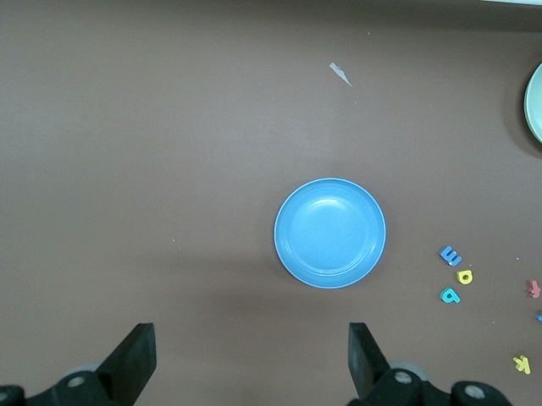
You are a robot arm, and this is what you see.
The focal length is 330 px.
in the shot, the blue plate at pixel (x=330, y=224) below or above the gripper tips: Above.
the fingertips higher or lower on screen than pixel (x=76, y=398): Higher.
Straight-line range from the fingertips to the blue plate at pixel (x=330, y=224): 0.447m.
